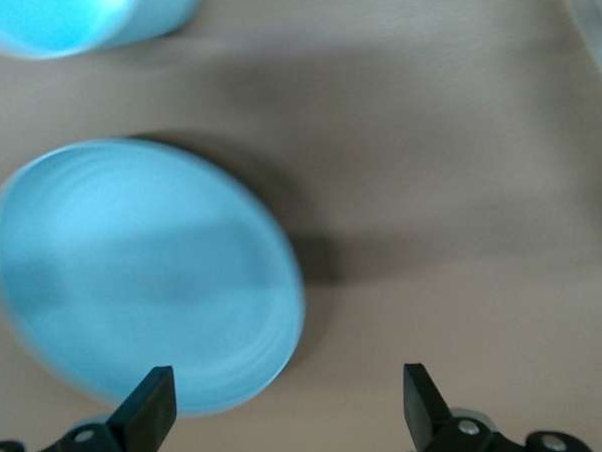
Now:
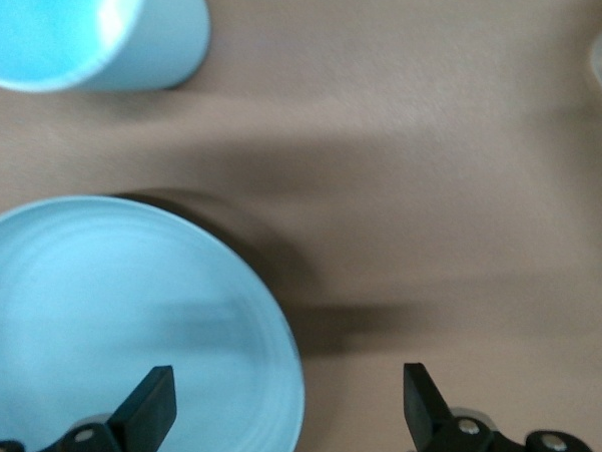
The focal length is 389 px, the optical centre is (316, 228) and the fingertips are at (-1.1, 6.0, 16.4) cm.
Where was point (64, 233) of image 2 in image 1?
[85, 174]
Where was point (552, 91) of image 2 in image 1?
[526, 24]
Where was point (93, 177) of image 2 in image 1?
[104, 121]
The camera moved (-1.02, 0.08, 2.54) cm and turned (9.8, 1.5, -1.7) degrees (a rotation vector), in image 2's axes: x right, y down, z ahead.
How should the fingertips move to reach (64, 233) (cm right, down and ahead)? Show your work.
Match in image 1: (85, 174)
Lens distortion: small
Without the rotation = (85, 174) rotated by (-9.8, -1.5, 1.7) degrees = (74, 234)
Shift in x = 74 − 64 = 10 px
Pixels from centre = 74 − 316 = -242 px
Depth = (focal length × move right − pixels from centre × move ahead) ÷ shift = (389 × (-1.02) − (-242) × 2.54) ÷ 10 = (-396.78 − (-614.68)) ÷ 10 = 217.9 ÷ 10 = 21.8 cm
Right of the camera ≈ -14.3 cm
Down from the camera ≈ 0.3 cm
From the fingertips = (right, down, depth) − fingertips = (-14.3, 0.3, 21.8) − (-1.1, 6.0, 16.4) = (-13.2, -5.7, 5.4) cm
If I closed now, would that point be between the fingertips? no
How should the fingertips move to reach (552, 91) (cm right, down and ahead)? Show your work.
Match in image 1: (526, 24)
Lens distortion: small
Without the rotation = (526, 24) rotated by (-9.8, -1.5, 1.7) degrees = (504, 110)
Shift in x = 504 − 552 = -48 px
Pixels from centre = 504 − 316 = 188 px
Depth = (focal length × move right − pixels from centre × move ahead) ÷ shift = (389 × (-1.02) − 188 × 2.54) ÷ (-48) = (-396.78 − 477.52) ÷ (-48) = -874.3 ÷ (-48) = 18.2 cm
Right of the camera ≈ 11.2 cm
Down from the camera ≈ -6.5 cm
From the fingertips = (right, down, depth) − fingertips = (11.2, -6.5, 18.2) − (-1.1, 6.0, 16.4) = (12.3, -12.5, 1.8) cm
If I closed now, would that point be between the fingertips? no
